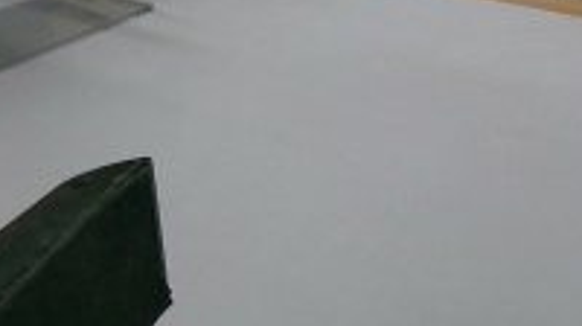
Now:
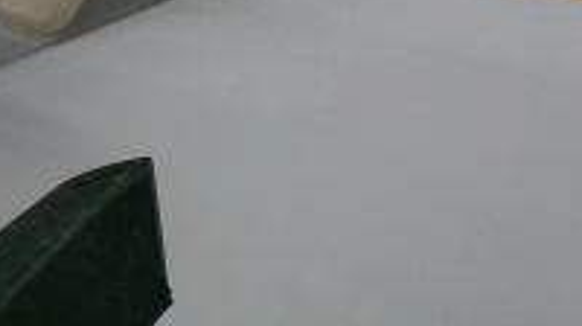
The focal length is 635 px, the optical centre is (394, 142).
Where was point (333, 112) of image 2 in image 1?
[316, 123]
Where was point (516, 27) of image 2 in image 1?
[498, 39]
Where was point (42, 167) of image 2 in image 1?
[22, 179]
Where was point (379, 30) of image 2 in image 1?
[363, 42]
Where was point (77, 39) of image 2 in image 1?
[58, 50]
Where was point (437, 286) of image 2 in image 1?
[421, 298]
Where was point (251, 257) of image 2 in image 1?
[235, 270]
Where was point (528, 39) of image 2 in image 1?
[509, 51]
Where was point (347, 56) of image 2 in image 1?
[331, 68]
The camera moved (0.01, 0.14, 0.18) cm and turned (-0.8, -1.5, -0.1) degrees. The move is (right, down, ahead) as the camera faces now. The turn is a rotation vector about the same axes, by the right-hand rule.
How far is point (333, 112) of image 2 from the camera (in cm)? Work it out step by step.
Match in image 1: (316, 123)
Lens distortion: small
Corrected for the turn = (316, 123) rotated by (0.8, 1.5, 0.1) degrees = (333, 114)
Disparity in y = 114 - 112 = 2 px, too small to triangulate
Estimated depth ≈ 30.5 cm
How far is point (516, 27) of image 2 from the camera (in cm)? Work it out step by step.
Match in image 1: (498, 39)
Lens distortion: small
Corrected for the turn = (498, 39) rotated by (0.8, 1.5, 0.1) degrees = (516, 30)
Disparity in y = 30 - 27 = 3 px, too small to triangulate
Estimated depth ≈ 38.5 cm
